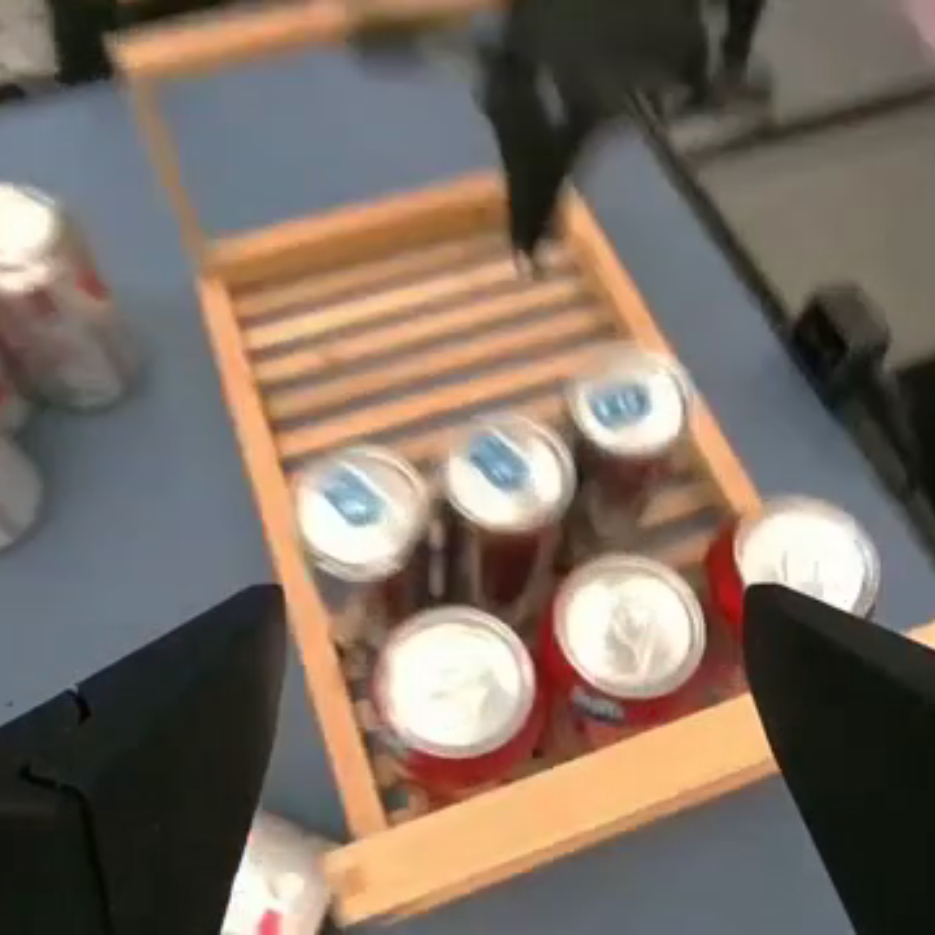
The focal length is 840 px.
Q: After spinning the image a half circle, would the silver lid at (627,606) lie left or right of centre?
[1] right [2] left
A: [2] left
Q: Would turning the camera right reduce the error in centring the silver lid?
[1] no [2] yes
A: [2] yes
